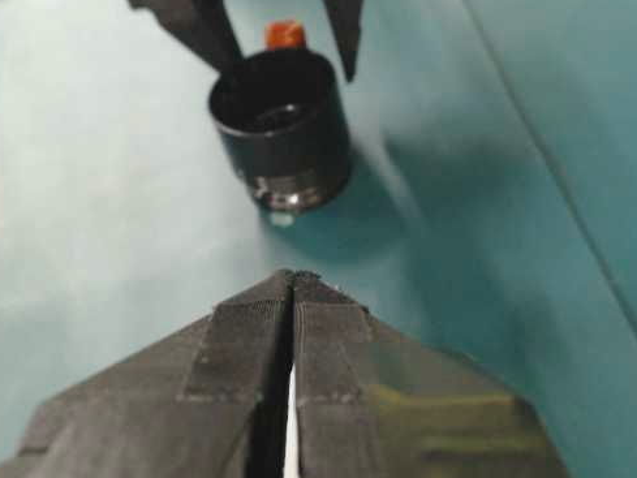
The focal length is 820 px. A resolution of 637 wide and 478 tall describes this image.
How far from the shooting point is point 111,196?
52.7 centimetres

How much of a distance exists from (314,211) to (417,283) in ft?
0.28

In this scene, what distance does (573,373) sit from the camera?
37.2 cm

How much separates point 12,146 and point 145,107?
10.0 cm

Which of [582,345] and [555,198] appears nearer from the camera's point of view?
[582,345]

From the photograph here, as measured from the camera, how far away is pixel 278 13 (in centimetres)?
62.9

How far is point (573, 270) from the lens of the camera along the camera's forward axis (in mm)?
411

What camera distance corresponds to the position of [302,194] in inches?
18.10

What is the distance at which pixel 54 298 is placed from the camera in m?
0.48

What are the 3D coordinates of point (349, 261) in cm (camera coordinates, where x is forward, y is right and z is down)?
(44.7, 1.7, 1.2)

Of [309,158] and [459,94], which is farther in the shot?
[459,94]

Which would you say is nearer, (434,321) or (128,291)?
(434,321)

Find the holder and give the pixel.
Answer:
(280, 130)

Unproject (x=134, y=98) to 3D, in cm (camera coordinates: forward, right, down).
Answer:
(59.4, -13.2, -10.1)

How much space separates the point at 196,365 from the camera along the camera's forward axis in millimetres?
82

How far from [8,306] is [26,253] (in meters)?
0.04

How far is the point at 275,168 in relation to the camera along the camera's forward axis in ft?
1.43

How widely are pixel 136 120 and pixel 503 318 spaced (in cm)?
30.5
